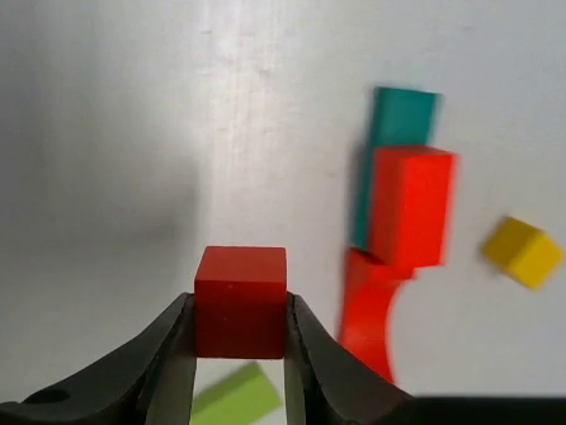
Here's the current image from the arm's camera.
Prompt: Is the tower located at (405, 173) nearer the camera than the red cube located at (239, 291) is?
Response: No.

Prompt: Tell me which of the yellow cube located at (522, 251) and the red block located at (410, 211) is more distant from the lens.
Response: yellow cube

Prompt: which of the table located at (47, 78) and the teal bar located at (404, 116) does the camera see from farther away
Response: teal bar

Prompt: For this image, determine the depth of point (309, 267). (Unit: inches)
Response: 9.7

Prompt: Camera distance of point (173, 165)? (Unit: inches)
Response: 8.4

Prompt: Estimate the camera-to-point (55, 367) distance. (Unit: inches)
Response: 8.8

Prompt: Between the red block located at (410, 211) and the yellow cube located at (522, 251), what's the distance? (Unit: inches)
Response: 3.3

